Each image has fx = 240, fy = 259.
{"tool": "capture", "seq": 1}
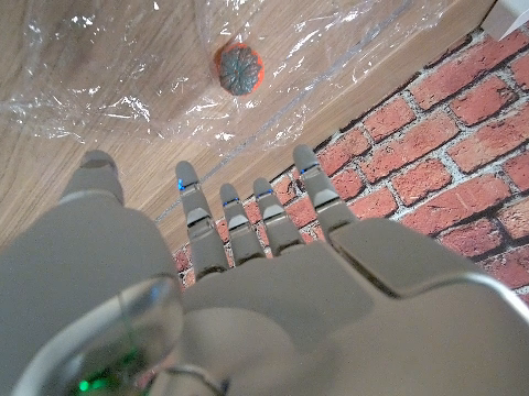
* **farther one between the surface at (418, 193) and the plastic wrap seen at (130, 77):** the surface at (418, 193)
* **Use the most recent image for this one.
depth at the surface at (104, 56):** 169 mm
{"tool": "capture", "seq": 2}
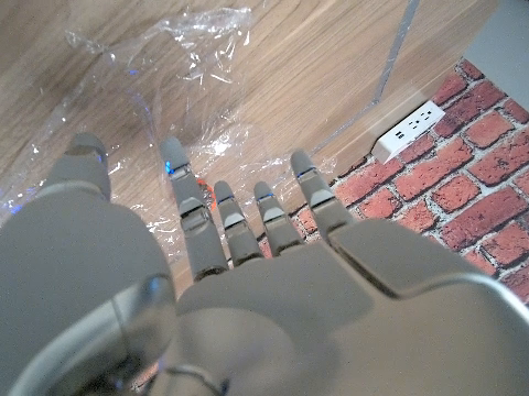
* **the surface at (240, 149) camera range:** 291 mm
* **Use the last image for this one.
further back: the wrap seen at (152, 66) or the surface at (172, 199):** the surface at (172, 199)
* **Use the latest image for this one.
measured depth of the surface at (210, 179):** 293 mm
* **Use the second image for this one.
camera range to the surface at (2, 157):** 126 mm
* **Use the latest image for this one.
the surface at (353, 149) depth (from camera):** 588 mm
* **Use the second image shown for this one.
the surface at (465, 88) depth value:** 715 mm
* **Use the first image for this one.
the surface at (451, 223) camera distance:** 556 mm
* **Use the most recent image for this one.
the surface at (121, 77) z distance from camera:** 142 mm
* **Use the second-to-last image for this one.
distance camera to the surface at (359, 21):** 315 mm
